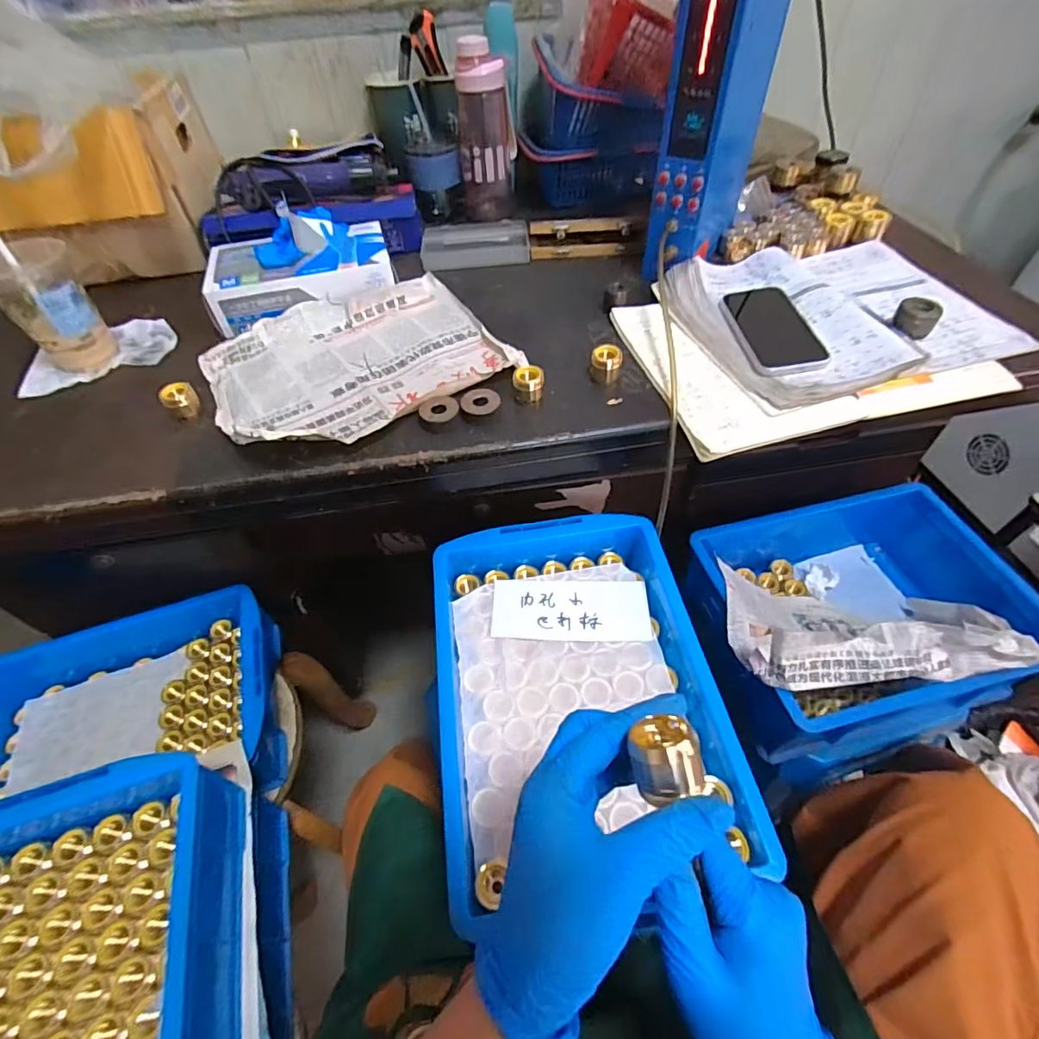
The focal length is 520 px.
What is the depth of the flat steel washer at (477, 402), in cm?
52.9
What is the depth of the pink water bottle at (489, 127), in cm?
76.1
